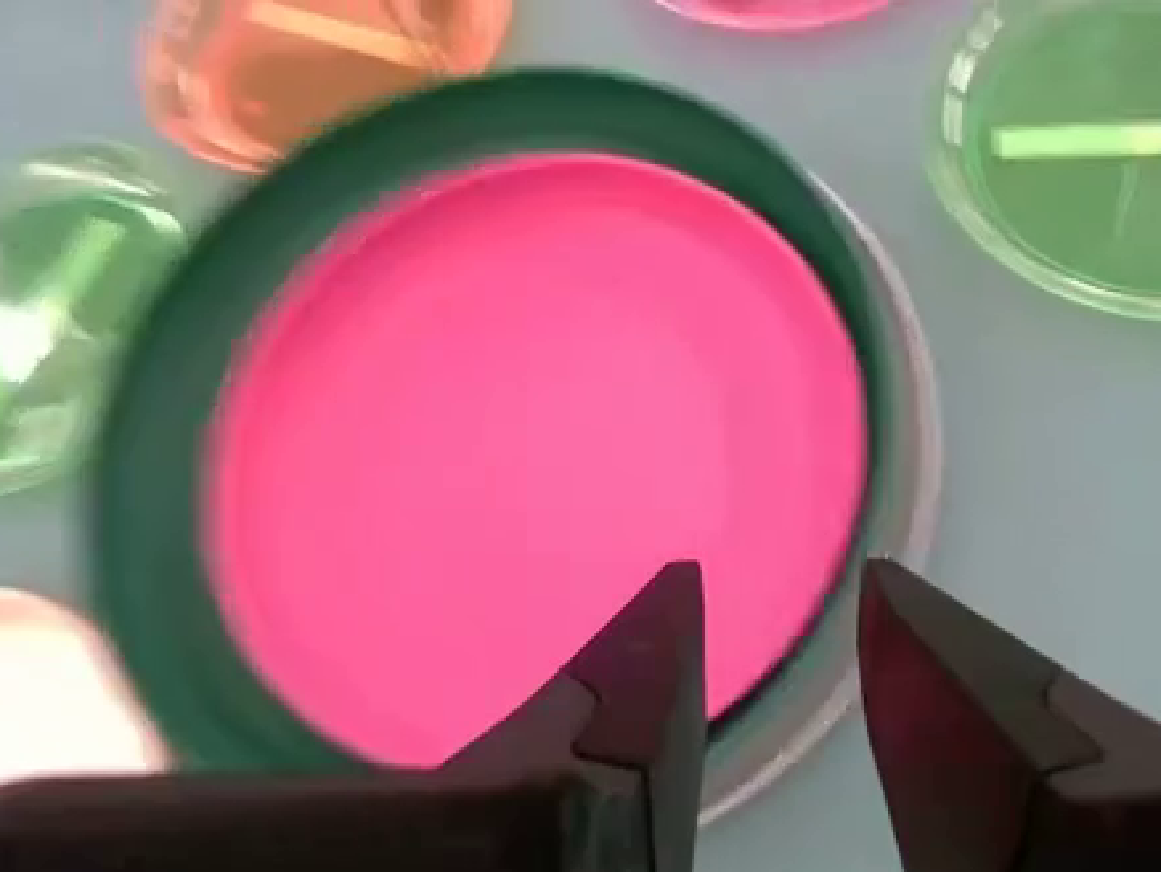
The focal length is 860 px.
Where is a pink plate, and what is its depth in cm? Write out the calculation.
Pixel: (547, 406)
Endpoints: (206, 508), (861, 393)
Apparent size = √((861 − 206)² + (508 − 393)²) = 665 px
True size ≈ 20.7 cm
Depth = focal length × true size / apparent size = 860 × 20.7 / 665 = 26.8 cm
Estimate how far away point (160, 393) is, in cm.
28.7
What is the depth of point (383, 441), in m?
0.272
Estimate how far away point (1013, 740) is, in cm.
6.6
